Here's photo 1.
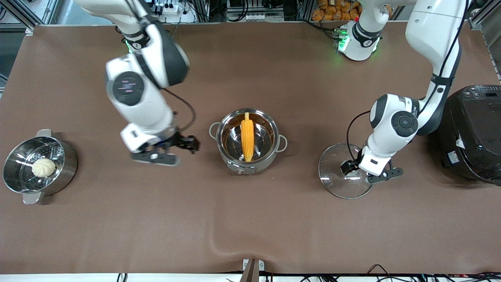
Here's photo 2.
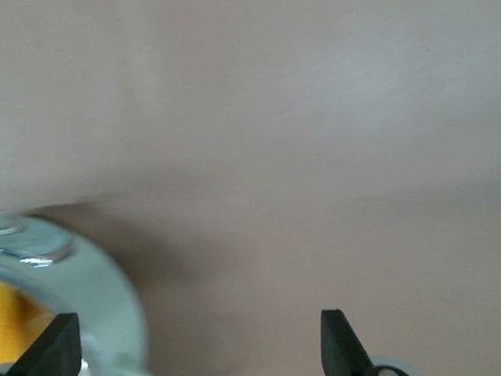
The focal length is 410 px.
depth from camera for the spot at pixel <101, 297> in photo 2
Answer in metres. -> 0.345 meters.
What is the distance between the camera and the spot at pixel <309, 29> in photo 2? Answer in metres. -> 0.405 meters.
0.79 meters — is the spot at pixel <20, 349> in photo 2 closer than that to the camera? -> Yes.
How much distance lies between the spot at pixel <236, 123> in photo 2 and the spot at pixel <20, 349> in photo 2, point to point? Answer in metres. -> 0.285 meters.
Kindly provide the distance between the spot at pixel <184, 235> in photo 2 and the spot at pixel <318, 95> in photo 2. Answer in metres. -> 0.199 meters.
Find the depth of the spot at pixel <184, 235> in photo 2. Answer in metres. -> 0.427 meters.
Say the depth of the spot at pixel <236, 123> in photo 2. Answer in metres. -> 0.414 meters.
